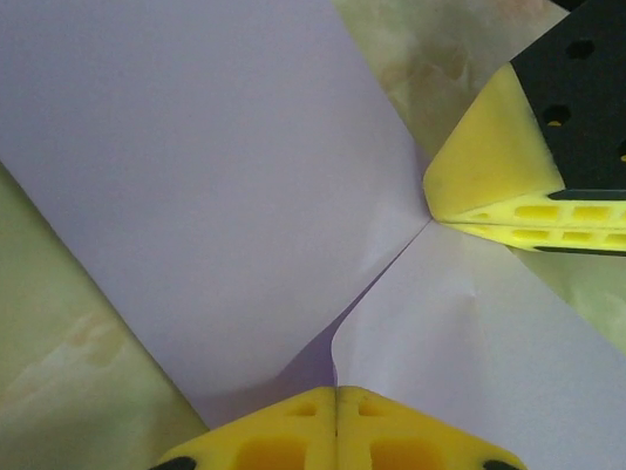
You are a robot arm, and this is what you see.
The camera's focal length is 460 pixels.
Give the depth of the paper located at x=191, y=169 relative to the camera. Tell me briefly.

I'd estimate 0.11 m.

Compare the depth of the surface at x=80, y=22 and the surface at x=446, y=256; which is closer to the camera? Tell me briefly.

Pretty sure it's the surface at x=80, y=22.

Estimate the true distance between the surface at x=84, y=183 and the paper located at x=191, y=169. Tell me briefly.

Close to 0.02 m.

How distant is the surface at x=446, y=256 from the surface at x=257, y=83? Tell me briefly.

approx 0.07 m

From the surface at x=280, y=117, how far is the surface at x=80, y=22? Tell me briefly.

Looks like 0.05 m.

